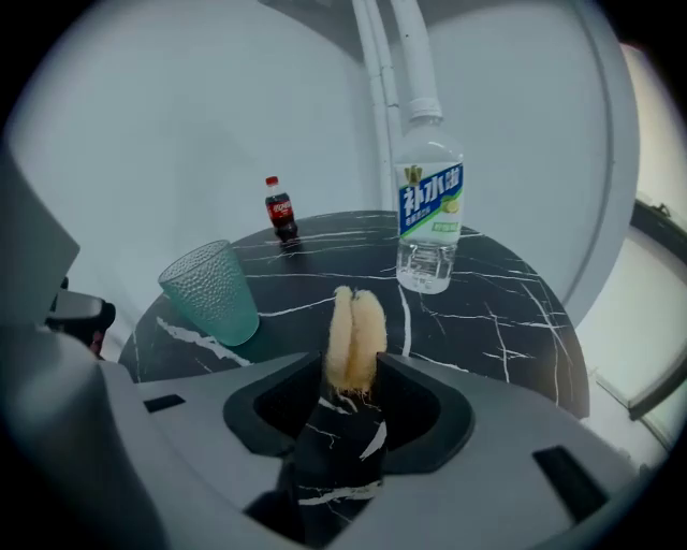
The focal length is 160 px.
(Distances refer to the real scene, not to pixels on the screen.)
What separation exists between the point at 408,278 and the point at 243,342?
0.20 metres

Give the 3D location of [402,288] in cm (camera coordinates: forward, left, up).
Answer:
(19.5, -7.1, -1.8)

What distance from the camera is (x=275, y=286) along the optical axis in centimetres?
23.9

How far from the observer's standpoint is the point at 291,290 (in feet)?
0.73

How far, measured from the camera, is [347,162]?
76.1 centimetres

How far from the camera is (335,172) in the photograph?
2.476 feet

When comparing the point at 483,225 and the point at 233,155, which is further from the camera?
the point at 233,155

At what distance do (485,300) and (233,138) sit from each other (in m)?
0.90

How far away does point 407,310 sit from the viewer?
0.16 m

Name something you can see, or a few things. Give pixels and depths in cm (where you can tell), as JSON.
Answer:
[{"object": "cup", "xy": [212, 290], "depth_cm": 11.0}, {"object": "brush", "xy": [356, 328]}, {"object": "table", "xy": [494, 310], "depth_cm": 13.9}]

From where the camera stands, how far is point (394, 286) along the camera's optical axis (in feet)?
0.66

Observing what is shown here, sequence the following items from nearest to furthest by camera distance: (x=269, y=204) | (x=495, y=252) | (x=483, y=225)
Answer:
(x=495, y=252) < (x=269, y=204) < (x=483, y=225)

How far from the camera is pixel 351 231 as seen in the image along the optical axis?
1.287 ft

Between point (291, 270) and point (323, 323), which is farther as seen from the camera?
point (291, 270)

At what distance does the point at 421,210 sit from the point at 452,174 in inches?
1.57

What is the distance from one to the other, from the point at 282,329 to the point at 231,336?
0.06 metres

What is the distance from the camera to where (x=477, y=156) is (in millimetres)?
351

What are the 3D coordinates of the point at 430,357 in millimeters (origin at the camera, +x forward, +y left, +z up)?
(118, -72, -70)
